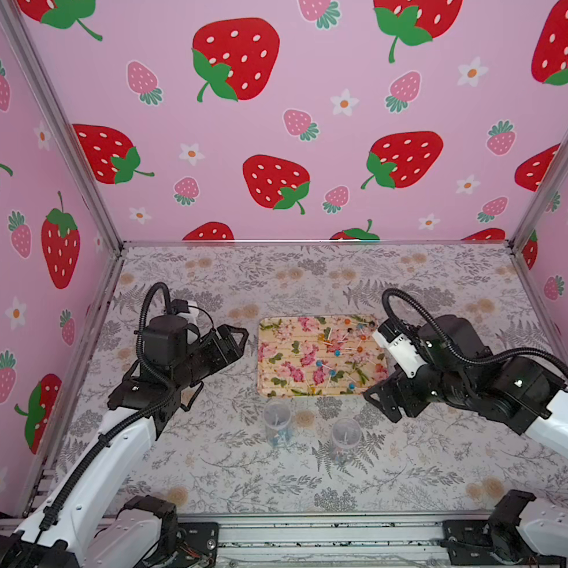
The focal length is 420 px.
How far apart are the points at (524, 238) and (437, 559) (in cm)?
89.9
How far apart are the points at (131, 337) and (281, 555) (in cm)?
59.2
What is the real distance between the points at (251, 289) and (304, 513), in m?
0.558
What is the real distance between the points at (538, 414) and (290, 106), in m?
0.788
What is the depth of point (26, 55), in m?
0.833
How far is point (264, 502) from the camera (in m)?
0.807
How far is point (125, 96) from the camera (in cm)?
92.6
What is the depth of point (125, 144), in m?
1.034
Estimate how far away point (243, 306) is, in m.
1.105
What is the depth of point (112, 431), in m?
0.518
